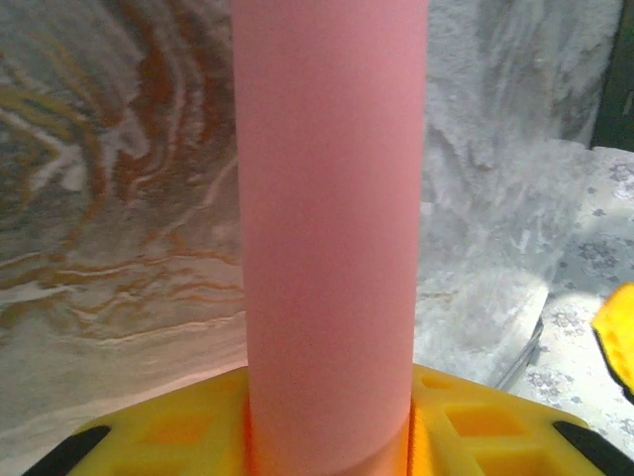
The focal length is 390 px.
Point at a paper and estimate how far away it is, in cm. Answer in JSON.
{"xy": [332, 218], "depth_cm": 5.4}
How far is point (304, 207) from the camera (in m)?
0.054
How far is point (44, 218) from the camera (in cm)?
6.6
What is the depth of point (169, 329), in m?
0.092
